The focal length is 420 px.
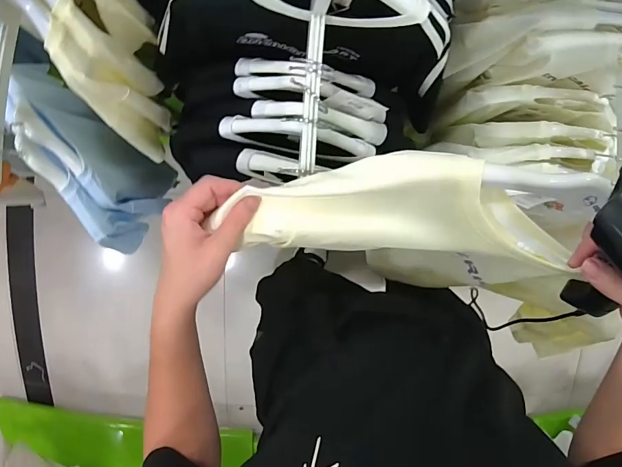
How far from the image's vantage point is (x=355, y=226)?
1.349 ft

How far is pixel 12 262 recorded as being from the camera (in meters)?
1.462

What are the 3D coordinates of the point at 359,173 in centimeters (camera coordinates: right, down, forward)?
(4.1, -5.2, 36.3)

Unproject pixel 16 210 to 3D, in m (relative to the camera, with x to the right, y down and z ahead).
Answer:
(-1.230, -0.119, 1.450)

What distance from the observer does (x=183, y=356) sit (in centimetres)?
41.6

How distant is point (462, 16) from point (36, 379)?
77.04 inches

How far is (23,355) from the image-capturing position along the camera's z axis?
1491 millimetres

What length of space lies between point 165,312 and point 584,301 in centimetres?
42.6

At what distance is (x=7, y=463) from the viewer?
759mm

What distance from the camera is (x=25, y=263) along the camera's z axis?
1.466m

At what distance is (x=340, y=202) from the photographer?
38.9 cm

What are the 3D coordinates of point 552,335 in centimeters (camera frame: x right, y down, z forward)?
(32.3, 13.3, 48.9)

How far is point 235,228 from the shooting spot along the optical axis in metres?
0.416

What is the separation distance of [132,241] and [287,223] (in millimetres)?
366

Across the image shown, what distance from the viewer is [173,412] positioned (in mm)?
409
